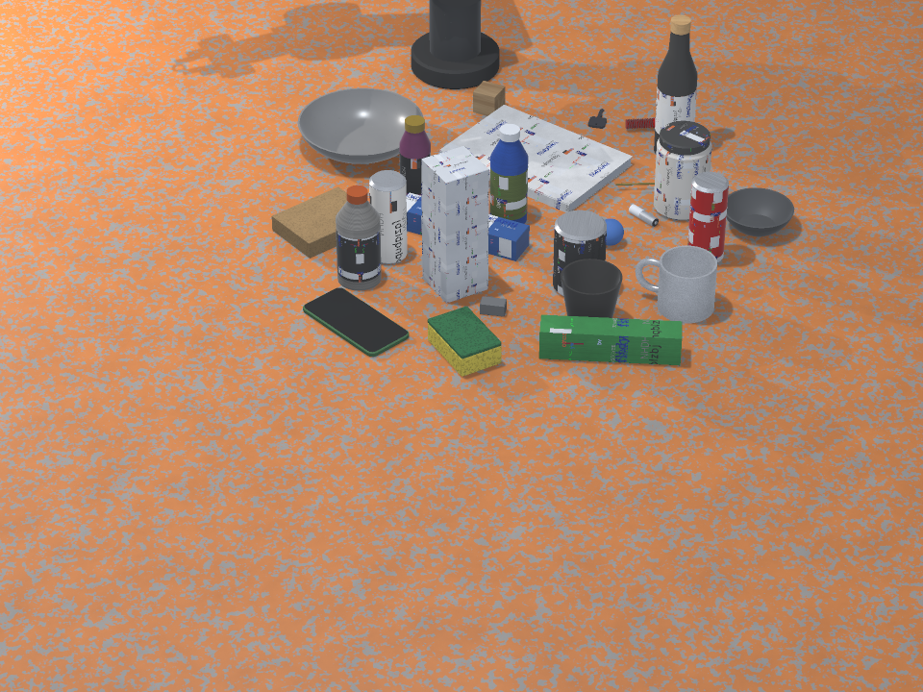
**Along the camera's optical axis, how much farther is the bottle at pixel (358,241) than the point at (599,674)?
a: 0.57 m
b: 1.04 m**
a: 0.57 m

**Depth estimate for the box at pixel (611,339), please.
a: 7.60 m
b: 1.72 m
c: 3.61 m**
c: 3.61 m

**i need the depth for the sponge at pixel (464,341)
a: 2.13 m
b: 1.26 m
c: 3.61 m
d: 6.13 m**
c: 3.61 m

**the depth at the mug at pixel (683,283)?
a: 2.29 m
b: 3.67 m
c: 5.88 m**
b: 3.67 m

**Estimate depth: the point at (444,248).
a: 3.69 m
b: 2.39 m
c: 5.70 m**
a: 3.69 m

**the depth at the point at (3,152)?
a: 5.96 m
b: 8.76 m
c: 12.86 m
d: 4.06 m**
d: 4.06 m

